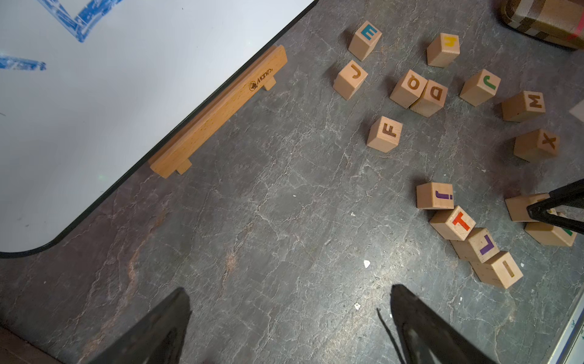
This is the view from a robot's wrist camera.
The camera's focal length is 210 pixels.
[request] Work out how much the end effector should move sideways and vertically to point at the whiteboard near <94, 111>. No need to be exact. Answer in a sentence.
[reply] To aim the arm at the whiteboard near <94, 111>, jog it 0.16 metres left and 0.06 metres up.
[request] Along the direction of approach, how far does the whiteboard near <94, 111> lie ahead of the tips? No need to be exact. Answer in a sentence.
[reply] For the fingertips to be even with the whiteboard near <94, 111>, the arm must advance 0.11 metres.
